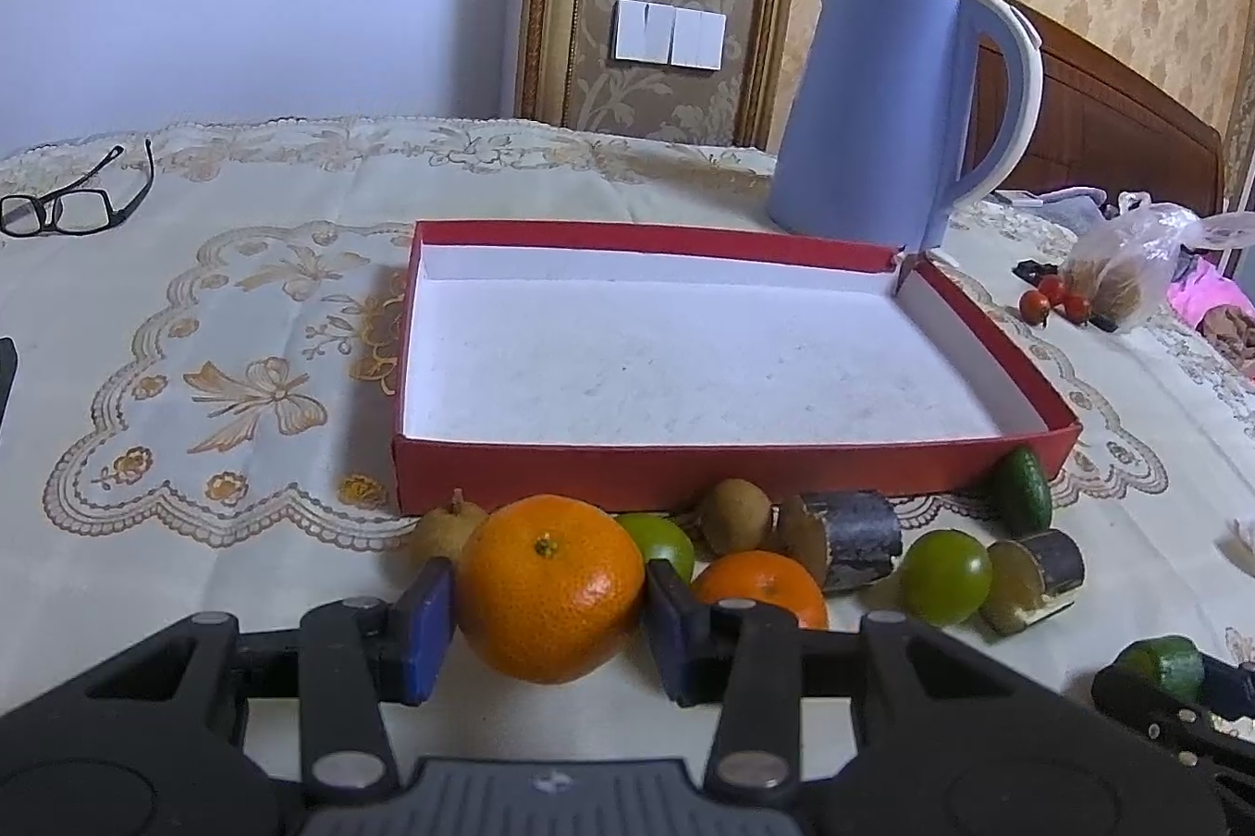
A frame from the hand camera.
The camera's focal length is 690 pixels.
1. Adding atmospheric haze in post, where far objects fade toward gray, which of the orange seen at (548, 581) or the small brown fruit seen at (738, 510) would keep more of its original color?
The orange.
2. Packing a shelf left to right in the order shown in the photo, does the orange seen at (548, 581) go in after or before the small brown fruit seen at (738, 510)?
Before.
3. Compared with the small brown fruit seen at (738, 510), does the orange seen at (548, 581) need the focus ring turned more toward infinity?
No.
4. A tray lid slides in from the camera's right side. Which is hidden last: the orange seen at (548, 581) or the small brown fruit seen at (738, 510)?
The orange.
